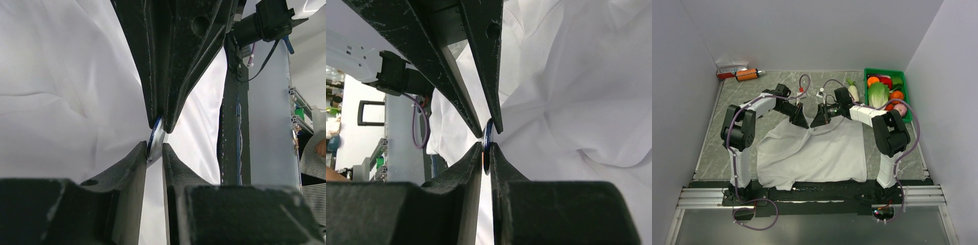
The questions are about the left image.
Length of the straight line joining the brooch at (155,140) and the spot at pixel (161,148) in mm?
14 millimeters
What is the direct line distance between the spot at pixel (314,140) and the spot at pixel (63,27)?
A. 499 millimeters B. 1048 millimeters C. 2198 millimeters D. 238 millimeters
B
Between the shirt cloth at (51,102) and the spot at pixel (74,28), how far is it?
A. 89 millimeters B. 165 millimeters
A
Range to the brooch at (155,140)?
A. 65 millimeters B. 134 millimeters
B
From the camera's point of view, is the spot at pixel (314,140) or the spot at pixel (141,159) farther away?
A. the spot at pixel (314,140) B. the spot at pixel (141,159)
A
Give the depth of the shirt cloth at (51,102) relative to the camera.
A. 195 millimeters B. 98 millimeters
A
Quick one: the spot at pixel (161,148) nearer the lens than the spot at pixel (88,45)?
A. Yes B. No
A
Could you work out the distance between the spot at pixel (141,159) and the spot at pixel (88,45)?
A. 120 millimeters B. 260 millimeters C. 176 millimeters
C
